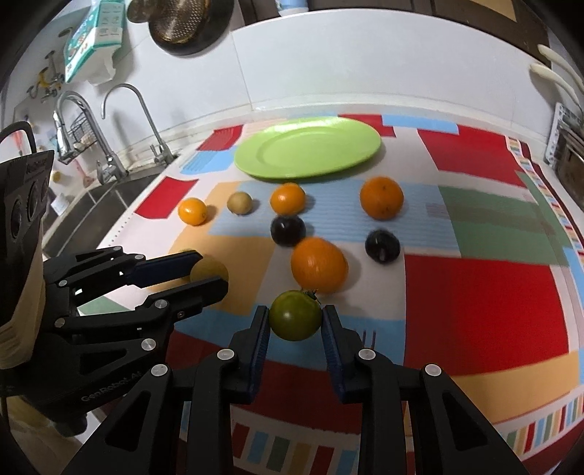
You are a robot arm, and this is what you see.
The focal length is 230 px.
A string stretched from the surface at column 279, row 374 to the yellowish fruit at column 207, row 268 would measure 3.3 in.
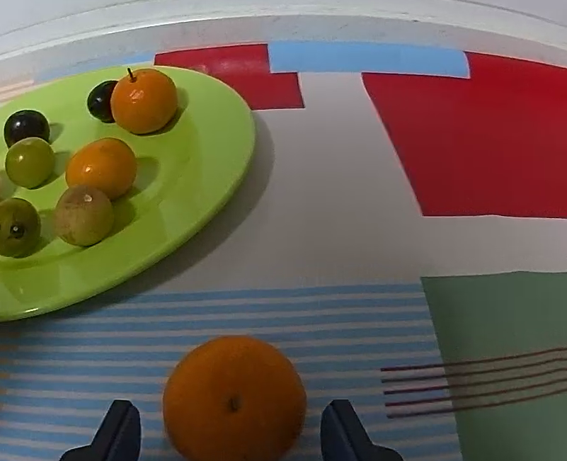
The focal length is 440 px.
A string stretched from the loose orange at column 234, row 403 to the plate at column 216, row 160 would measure 5.1 in.
